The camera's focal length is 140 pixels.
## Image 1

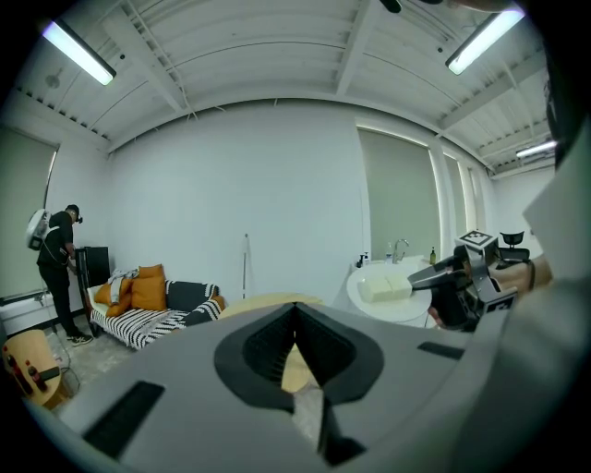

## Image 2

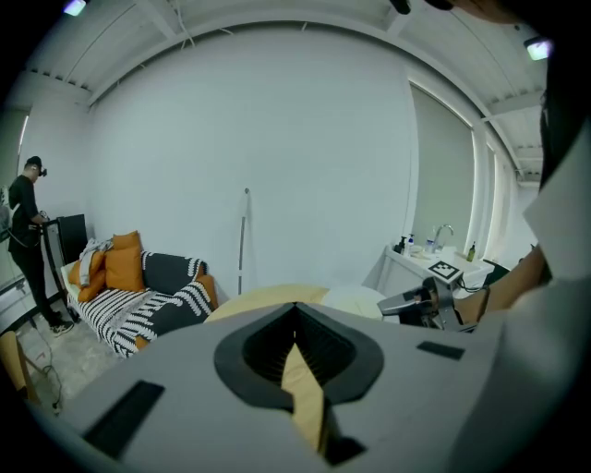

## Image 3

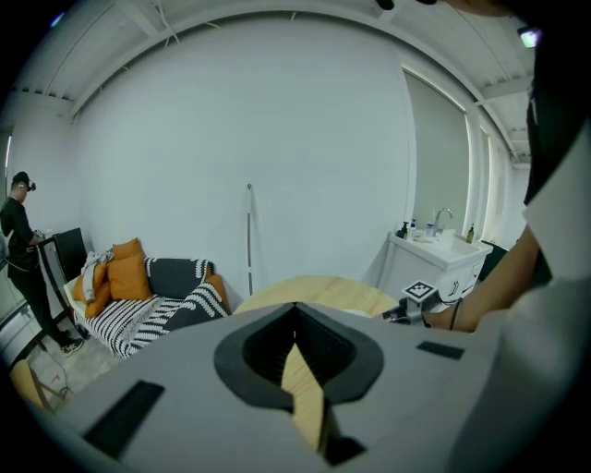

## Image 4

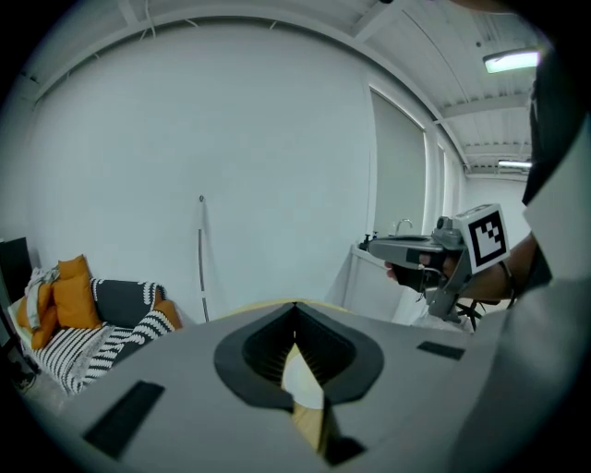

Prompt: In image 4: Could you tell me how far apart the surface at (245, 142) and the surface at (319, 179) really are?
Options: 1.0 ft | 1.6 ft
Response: 1.6 ft

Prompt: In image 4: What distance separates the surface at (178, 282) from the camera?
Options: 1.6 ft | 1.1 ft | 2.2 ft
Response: 2.2 ft

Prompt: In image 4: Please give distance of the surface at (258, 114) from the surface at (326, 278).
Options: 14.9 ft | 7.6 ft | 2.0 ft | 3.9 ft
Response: 3.9 ft

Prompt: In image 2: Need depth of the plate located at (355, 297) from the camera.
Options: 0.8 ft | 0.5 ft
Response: 0.8 ft

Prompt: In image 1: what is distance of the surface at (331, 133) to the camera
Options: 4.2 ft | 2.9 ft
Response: 4.2 ft

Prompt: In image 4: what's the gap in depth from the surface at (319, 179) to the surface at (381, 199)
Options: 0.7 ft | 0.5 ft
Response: 0.7 ft

